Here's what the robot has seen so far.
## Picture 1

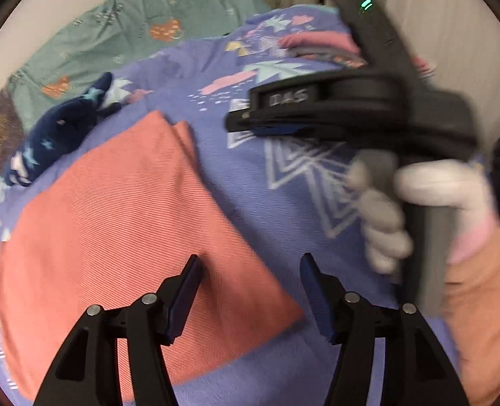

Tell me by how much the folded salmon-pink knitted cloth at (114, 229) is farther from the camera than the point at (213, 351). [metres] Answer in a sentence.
Seen from the camera, the folded salmon-pink knitted cloth at (114, 229) lies further off than the point at (213, 351) by about 0.053 meters.

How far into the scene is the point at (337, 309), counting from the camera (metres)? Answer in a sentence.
The range from the camera to the point at (337, 309) is 0.069 meters.

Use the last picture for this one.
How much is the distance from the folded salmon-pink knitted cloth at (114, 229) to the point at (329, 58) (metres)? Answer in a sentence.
Measured point to point, the folded salmon-pink knitted cloth at (114, 229) and the point at (329, 58) are 0.393 meters apart.

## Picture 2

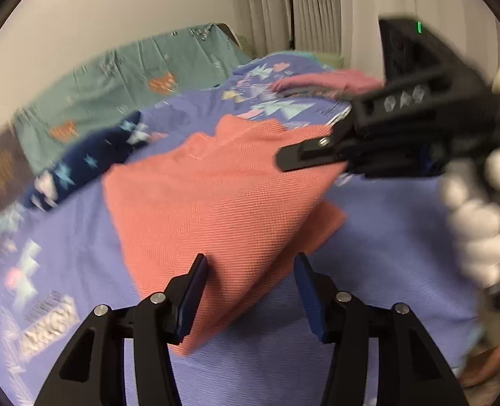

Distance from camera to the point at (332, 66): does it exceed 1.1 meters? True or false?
false

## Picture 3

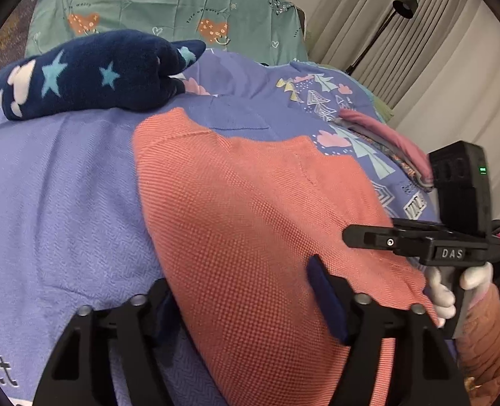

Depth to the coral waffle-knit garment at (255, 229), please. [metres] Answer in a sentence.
The depth at the coral waffle-knit garment at (255, 229) is 0.101 meters.

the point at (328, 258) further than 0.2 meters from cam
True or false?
false

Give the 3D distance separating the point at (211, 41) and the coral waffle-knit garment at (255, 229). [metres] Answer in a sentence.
distance from the point at (211, 41) to the coral waffle-knit garment at (255, 229) is roughly 0.945 meters

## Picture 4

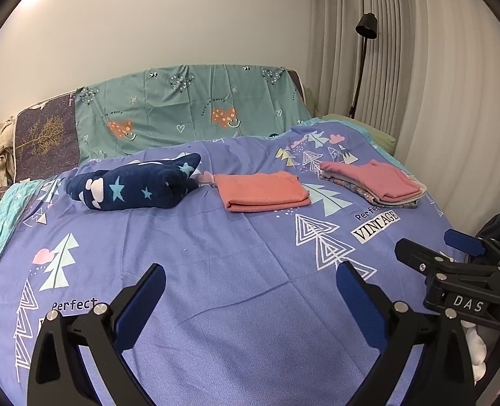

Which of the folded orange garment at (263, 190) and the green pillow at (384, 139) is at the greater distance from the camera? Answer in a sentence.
In terms of distance to the camera, between the folded orange garment at (263, 190) and the green pillow at (384, 139) the larger belongs to the green pillow.

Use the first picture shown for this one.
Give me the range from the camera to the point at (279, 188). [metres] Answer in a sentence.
Measured from the camera, the point at (279, 188) is 0.166 meters away.

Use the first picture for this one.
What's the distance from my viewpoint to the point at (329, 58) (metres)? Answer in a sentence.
The distance between the lens and the point at (329, 58) is 0.273 meters.

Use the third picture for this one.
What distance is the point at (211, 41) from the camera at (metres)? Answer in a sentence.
The z-distance from the camera to the point at (211, 41) is 0.690 meters.

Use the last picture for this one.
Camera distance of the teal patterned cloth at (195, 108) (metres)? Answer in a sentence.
The z-distance from the camera to the teal patterned cloth at (195, 108) is 1.025 meters.

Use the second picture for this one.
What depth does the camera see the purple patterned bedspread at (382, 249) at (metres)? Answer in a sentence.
The purple patterned bedspread at (382, 249) is at a depth of 0.153 meters.

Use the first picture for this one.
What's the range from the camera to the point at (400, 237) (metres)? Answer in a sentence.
From the lens, the point at (400, 237) is about 0.088 meters away.

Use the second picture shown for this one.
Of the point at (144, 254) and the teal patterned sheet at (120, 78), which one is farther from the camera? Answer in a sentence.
Measured from the camera, the farther of the teal patterned sheet at (120, 78) and the point at (144, 254) is the teal patterned sheet at (120, 78).

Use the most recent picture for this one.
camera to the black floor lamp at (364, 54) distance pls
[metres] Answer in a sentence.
The depth at the black floor lamp at (364, 54) is 0.915 meters.

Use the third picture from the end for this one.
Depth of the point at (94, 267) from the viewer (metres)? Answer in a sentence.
The distance between the camera and the point at (94, 267) comes out to 0.171 meters.

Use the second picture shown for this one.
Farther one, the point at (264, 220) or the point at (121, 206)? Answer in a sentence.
Out of the point at (264, 220) and the point at (121, 206), the one further from the camera is the point at (121, 206).

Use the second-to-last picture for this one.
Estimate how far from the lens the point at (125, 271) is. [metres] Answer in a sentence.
From the lens, the point at (125, 271) is about 0.090 meters away.

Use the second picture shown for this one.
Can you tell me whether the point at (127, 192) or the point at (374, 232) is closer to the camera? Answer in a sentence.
Comparing the point at (127, 192) and the point at (374, 232), the smaller distance from the camera belongs to the point at (374, 232).

